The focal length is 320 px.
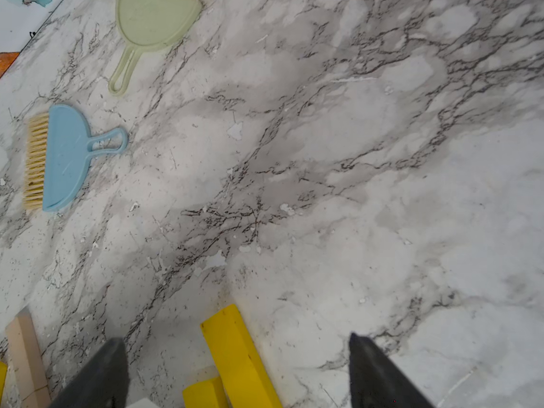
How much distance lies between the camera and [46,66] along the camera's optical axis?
14.92 inches

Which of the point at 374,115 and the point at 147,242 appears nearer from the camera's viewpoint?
the point at 374,115

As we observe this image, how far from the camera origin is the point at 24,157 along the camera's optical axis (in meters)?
0.373

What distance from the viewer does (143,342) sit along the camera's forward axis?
0.958ft

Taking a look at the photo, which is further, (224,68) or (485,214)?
(224,68)

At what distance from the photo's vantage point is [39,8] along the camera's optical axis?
399 millimetres

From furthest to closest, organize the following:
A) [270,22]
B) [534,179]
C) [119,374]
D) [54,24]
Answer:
[54,24]
[270,22]
[534,179]
[119,374]

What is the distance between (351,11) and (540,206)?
0.180 m

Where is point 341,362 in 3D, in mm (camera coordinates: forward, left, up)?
(242, -46, -101)

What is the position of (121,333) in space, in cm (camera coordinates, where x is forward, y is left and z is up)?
(30.1, 14.4, -11.4)

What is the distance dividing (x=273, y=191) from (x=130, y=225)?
151 mm

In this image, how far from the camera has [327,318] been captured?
0.811 ft

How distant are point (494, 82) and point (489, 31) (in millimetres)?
34

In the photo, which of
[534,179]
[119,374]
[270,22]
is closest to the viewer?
[119,374]

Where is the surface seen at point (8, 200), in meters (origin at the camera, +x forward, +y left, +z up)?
(0.374, 0.342, 0.004)

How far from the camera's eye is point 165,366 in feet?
0.926

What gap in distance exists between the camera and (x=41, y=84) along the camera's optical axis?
1.238 feet

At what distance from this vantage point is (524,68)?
0.736ft

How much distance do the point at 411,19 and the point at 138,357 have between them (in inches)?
13.65

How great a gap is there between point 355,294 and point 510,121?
0.472ft

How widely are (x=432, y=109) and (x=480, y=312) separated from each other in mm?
124

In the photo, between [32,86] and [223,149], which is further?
[32,86]

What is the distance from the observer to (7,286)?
357 mm
